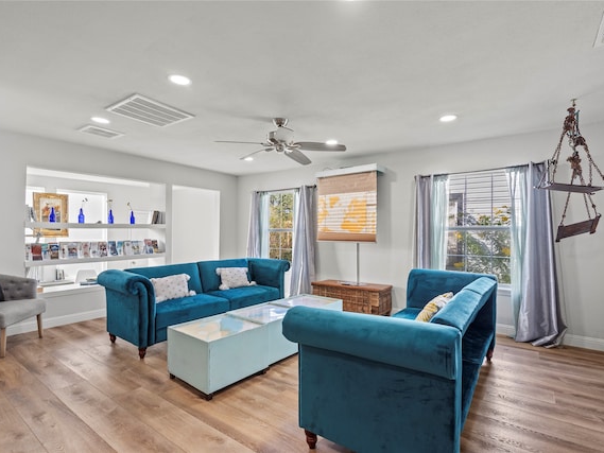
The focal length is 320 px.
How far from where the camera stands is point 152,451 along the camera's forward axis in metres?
1.91

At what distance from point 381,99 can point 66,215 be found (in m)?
5.29

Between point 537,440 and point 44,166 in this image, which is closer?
point 537,440

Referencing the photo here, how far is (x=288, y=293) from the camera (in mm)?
6045

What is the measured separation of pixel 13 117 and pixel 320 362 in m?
4.09

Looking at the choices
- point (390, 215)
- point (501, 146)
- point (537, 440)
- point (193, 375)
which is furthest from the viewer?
point (390, 215)

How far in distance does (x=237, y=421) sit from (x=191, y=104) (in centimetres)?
271

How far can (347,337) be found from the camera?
160 cm

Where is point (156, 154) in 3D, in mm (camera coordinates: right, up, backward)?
(-2281, 1136, -5112)

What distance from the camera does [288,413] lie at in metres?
2.30

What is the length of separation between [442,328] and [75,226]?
16.5 ft

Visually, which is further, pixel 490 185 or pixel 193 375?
pixel 490 185

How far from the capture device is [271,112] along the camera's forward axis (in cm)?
326

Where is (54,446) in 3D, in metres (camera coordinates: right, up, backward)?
(-1.50, -1.33, -1.99)

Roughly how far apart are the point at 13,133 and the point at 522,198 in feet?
20.6

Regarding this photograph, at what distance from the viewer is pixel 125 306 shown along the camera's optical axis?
3439 millimetres

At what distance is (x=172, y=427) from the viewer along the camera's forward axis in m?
2.15

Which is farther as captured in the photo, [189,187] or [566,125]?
[189,187]

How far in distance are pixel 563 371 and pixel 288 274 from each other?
4.29 m

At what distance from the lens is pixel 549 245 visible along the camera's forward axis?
11.6ft

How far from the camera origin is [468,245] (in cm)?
431

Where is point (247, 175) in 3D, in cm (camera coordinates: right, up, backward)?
(-114, 108, -684)

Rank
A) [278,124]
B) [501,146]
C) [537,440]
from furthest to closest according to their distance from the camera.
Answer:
[501,146]
[278,124]
[537,440]
